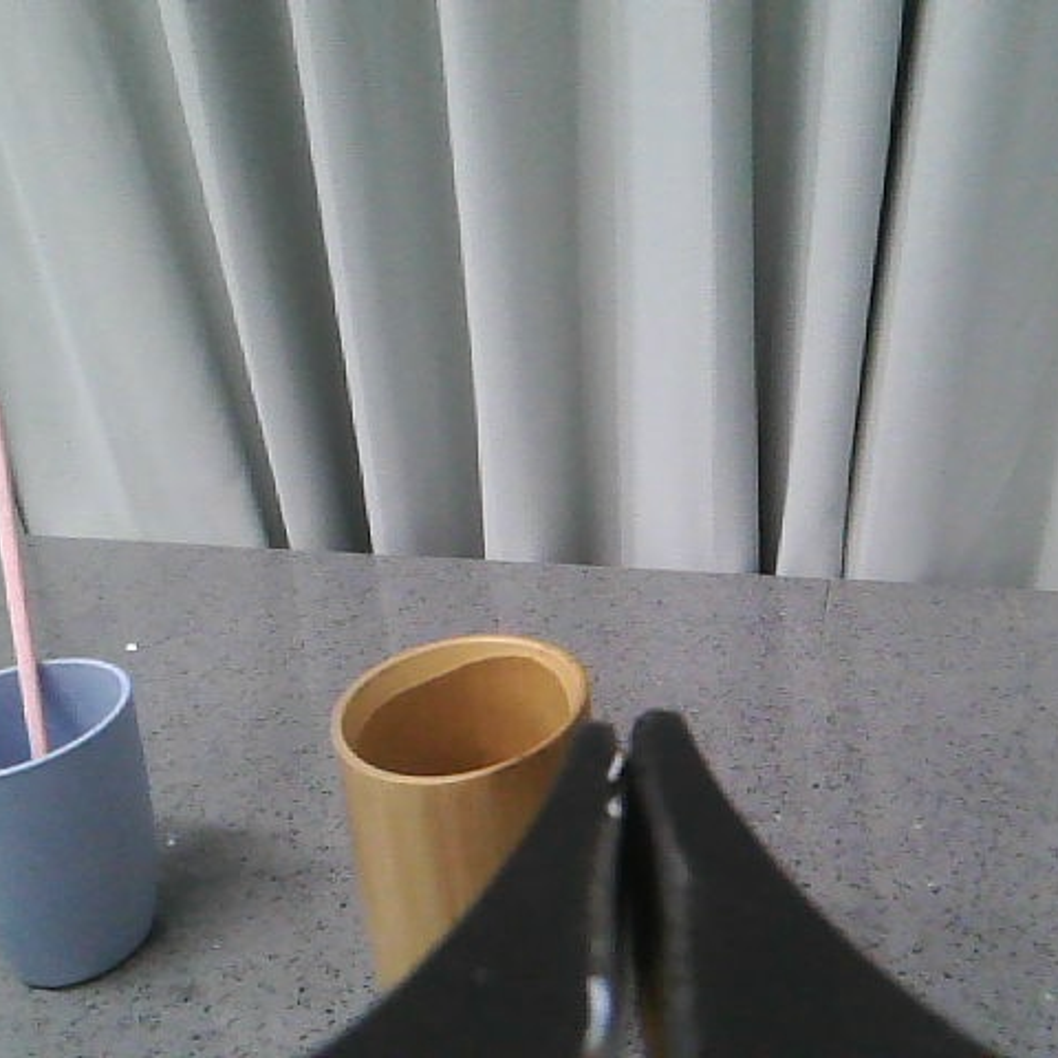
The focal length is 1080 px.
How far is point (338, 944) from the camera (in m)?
0.424
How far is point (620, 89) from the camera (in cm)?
62.1
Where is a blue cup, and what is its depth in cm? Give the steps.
Pixel: (42, 847)
Edges: (15, 668), (60, 986)
Size in pixels = sqrt((60 - 15)**2 + (986 - 668)**2) = 321 px
Physical size ~ 12.0 cm
Distance from the camera = focal length * physical size / size in pixels = 1080 * 12.0 / 321 = 40.4 cm
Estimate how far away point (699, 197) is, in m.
0.615
